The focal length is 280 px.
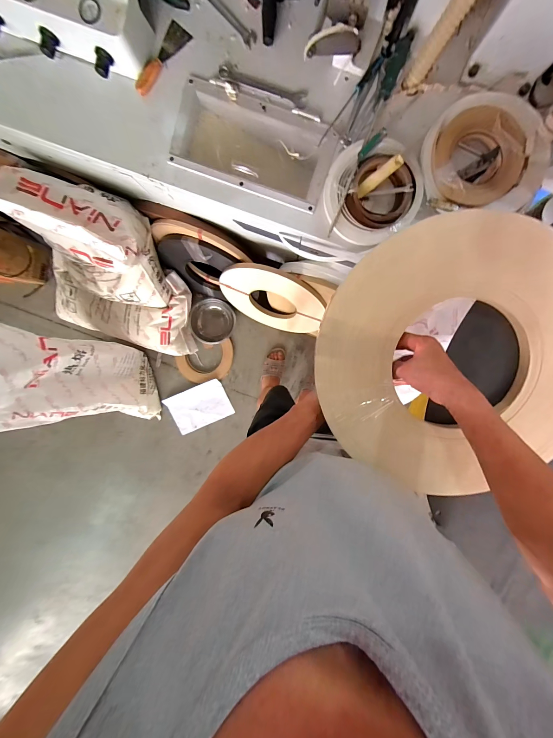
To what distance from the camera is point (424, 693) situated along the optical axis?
144mm

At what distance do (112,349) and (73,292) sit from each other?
298 millimetres

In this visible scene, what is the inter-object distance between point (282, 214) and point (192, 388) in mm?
921

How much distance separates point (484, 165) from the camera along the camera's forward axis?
64.1 cm

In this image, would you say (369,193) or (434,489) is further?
(369,193)

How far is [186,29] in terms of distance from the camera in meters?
0.63

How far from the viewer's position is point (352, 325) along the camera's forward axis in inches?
16.32

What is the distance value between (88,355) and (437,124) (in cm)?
124.7

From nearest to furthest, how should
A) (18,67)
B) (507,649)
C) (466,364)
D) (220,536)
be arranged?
(507,649) → (220,536) → (466,364) → (18,67)

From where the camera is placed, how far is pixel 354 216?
67.0 centimetres

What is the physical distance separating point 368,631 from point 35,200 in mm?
1137

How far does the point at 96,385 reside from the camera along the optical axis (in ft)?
3.60

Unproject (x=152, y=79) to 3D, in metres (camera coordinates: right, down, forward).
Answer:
(-0.287, -0.669, 0.642)

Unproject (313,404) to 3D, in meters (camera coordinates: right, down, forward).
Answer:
(0.060, 0.057, 0.450)

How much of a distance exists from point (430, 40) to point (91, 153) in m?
0.80

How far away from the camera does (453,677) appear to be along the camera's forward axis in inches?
6.17

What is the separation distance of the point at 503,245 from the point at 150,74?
0.83 metres

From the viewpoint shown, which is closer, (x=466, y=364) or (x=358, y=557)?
(x=358, y=557)

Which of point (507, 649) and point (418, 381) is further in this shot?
point (418, 381)

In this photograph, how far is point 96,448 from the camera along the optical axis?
145.4 centimetres

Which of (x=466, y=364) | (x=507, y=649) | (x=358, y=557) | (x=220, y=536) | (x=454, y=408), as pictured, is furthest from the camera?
(x=466, y=364)

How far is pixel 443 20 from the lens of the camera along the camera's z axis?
20.92 inches

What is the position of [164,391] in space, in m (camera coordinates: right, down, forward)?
(-0.555, 0.111, 1.377)
